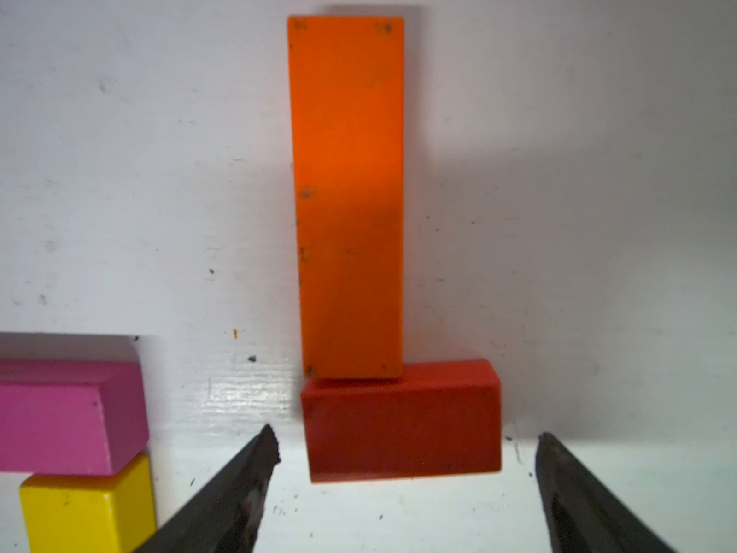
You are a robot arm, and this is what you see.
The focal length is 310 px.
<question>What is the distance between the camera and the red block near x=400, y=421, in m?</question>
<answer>0.093m</answer>
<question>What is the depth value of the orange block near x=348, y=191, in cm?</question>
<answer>8.5cm</answer>
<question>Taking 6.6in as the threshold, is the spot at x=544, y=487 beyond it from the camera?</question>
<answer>no</answer>
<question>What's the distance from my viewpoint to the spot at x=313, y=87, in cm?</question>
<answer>8.1cm</answer>
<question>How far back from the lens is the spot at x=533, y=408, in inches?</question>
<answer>4.2in</answer>
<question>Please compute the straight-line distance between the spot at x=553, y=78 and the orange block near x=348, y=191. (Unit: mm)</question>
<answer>68mm</answer>
